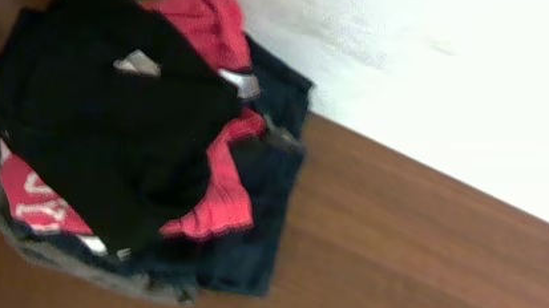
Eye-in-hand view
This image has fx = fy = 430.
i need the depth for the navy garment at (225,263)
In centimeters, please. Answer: 40.6 centimeters
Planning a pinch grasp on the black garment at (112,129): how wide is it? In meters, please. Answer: 0.204 meters
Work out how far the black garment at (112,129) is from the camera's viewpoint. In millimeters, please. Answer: 326 millimeters
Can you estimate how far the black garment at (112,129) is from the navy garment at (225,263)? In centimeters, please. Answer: 16.0 centimeters
